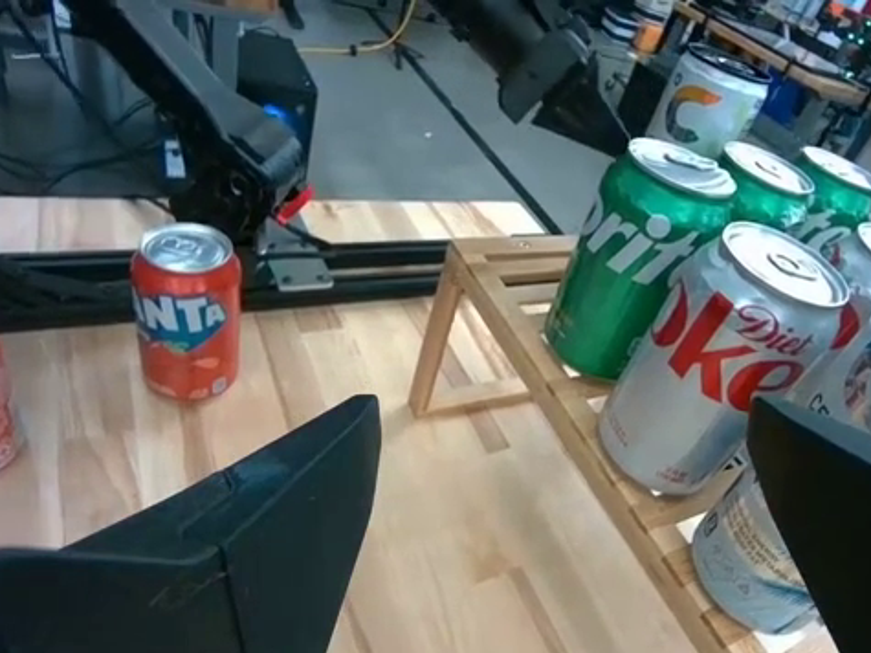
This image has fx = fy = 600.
Which one is the hand closer to, the silver cola can located at (x=745, y=323) or the orange can located at (x=187, y=272)? Use a full sentence.
Weighing the silver cola can located at (x=745, y=323) against the orange can located at (x=187, y=272), the one closer to the hand is the silver cola can.
